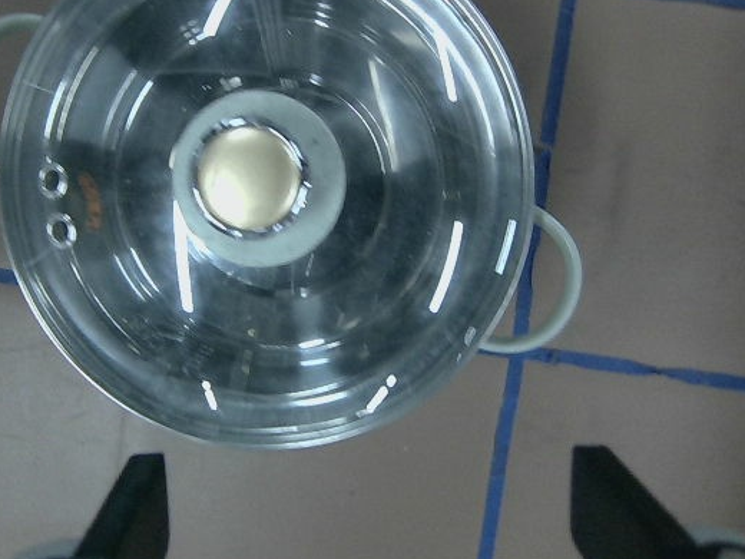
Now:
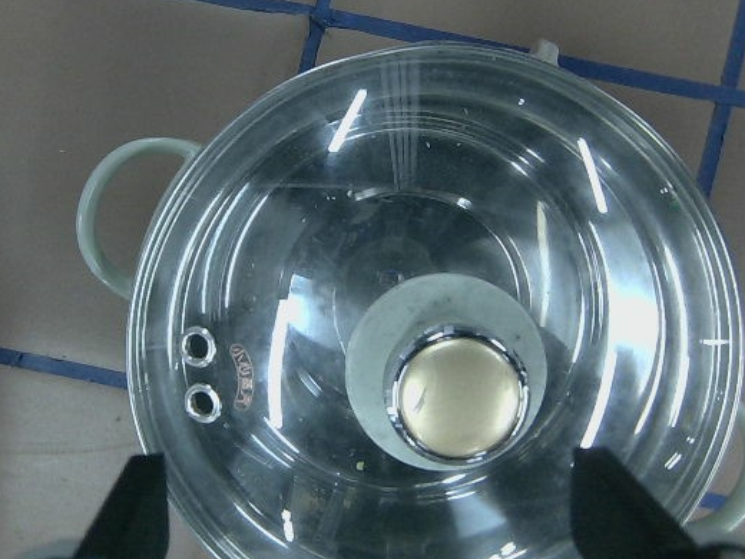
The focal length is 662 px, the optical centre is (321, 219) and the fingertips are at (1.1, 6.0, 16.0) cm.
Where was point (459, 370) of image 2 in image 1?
[246, 152]
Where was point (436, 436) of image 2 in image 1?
[227, 208]
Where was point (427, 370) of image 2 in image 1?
[221, 153]
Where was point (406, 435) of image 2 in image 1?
[205, 210]
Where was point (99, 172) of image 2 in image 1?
out of view
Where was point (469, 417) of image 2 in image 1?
[255, 193]
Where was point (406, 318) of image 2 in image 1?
[211, 118]
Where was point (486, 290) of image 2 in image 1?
[286, 103]
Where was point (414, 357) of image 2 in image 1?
[209, 142]
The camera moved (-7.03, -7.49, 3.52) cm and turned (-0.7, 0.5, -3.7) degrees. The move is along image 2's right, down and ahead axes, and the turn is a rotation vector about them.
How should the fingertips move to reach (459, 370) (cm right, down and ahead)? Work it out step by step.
In image 1: (246, 152)
Lens distortion: small
With the camera's turn undone = (246, 152) rotated by (0.7, -0.5, 3.7) degrees = (245, 139)
Disparity in y = 139 − 370 = -231 px
Pixels from centre = 139 − 219 = -80 px
Depth = (focal length × move down − pixels from centre × move ahead) / disparity = (662 × (-7.49) − (-80) × 3.52) / (-231) = (-4958.38 − (-281.6)) / (-231) = -4676.78 / (-231) = 20.2 cm
Right of the camera = (x − centre x) × depth / focal length = (459 − 321) × 20.2 / 662 = 4.2 cm
Down from the camera = (y − centre y) × depth / focal length = (370 − 219) × 20.2 / 662 = 4.6 cm
Offset = (right, down, depth) − fingertips = (4.2, 4.6, 20.2) − (1.1, 6.0, 16.0) = (3.1, -1.4, 4.2) cm
Would the fingertips close on that exact spot? no
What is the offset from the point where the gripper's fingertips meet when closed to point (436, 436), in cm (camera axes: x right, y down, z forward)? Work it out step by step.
In image 1: (227, 208)
Lens distortion: small
With the camera's turn undone = (227, 208) rotated by (0.7, -0.5, 3.7) degrees = (222, 194)
Disparity in y = 194 − 436 = -242 px
Pixels from centre = 194 − 219 = -25 px
Depth = (focal length × move down − pixels from centre × move ahead) / disparity = (662 × (-7.49) − (-25) × 3.52) / (-242) = (-4958.38 − (-88)) / (-242) = -4870.38 / (-242) = 20.1 cm
Right of the camera = (x − centre x) × depth / focal length = (436 − 321) × 20.1 / 662 = 3.5 cm
Down from the camera = (y − centre y) × depth / focal length = (436 − 219) × 20.1 / 662 = 6.6 cm
Offset = (right, down, depth) − fingertips = (3.5, 6.6, 20.1) − (1.1, 6.0, 16.0) = (2.4, 0.6, 4.1) cm
Would the fingertips close on that exact spot? no
